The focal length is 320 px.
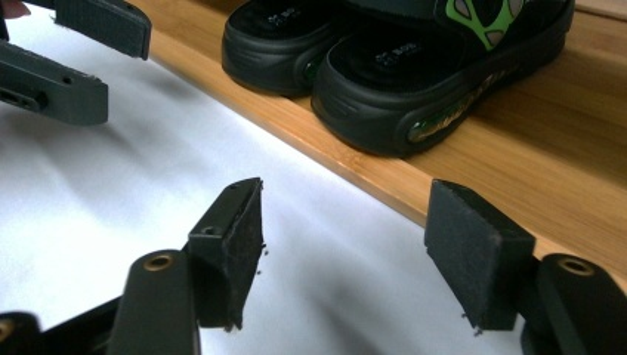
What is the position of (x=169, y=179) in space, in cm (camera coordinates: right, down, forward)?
(-7.6, 0.1, 17.0)

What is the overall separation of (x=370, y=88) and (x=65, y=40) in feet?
0.91

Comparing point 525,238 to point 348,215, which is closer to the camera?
point 525,238

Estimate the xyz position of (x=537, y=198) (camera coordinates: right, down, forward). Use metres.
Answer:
(0.098, 0.009, 0.139)

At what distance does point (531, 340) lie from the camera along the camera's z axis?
0.06 meters

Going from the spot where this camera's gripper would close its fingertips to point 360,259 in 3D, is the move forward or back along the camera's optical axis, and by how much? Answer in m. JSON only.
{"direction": "forward", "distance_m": 0.022}

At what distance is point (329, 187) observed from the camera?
15.8 cm

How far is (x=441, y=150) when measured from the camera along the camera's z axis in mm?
159

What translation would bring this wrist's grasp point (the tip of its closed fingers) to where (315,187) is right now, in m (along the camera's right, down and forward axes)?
(-0.008, -0.002, 0.046)

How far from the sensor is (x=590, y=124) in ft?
0.53

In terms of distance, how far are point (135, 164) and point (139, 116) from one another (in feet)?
0.13

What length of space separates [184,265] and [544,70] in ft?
0.72

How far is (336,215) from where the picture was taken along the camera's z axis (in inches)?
5.84

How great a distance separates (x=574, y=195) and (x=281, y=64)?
0.15 m

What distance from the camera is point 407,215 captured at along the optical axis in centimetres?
14.2

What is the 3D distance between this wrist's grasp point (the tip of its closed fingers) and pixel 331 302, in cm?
4.5

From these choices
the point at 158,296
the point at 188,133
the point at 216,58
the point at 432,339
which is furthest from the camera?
the point at 216,58

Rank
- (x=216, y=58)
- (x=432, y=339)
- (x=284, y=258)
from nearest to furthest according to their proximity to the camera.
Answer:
1. (x=432, y=339)
2. (x=284, y=258)
3. (x=216, y=58)

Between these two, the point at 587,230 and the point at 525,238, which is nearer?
the point at 525,238

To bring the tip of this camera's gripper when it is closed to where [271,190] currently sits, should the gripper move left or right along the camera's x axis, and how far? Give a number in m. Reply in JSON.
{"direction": "left", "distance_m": 0.029}

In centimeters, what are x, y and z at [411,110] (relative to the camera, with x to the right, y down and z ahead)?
(4.2, -2.9, 13.8)

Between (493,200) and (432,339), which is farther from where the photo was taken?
(493,200)

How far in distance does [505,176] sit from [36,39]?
36.8 cm

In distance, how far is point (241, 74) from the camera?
18.2 cm

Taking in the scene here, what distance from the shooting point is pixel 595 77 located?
180 mm

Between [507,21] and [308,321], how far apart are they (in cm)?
15.4

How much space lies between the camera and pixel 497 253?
6.8 centimetres
